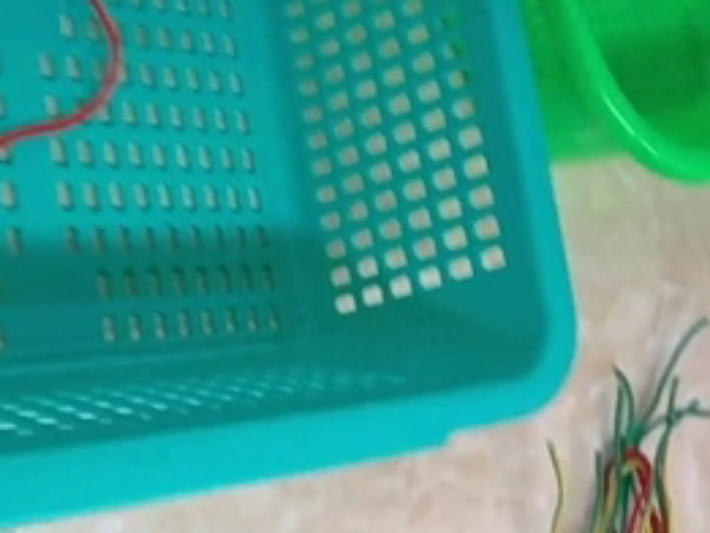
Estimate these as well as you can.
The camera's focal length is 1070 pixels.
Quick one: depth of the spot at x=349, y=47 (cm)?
about 40.0 cm
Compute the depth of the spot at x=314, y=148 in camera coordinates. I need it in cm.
about 41.0 cm
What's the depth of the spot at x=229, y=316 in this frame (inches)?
about 15.5 in
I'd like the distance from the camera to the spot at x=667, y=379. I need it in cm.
about 52.5 cm
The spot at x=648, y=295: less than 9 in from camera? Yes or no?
no
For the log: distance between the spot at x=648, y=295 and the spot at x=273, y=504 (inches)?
about 9.5 in
